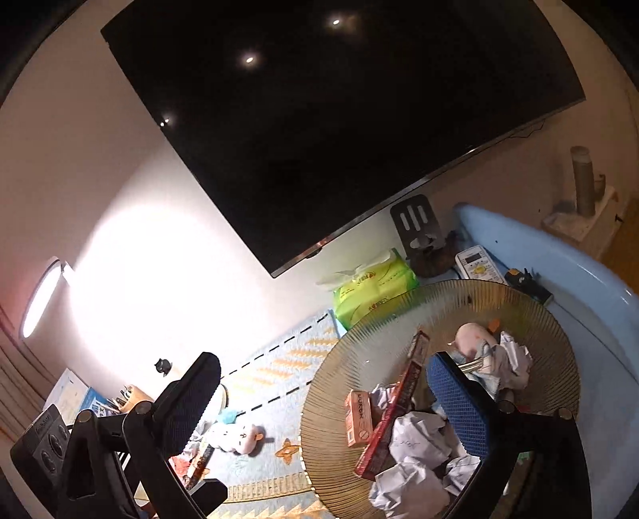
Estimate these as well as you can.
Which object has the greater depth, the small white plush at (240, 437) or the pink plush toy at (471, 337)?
small white plush
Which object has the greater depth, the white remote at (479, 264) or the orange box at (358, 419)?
white remote
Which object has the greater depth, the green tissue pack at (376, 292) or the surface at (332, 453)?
green tissue pack at (376, 292)
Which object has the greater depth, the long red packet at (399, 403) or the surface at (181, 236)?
surface at (181, 236)
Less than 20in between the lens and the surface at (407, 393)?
yes
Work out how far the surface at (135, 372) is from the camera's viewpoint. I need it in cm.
49.7
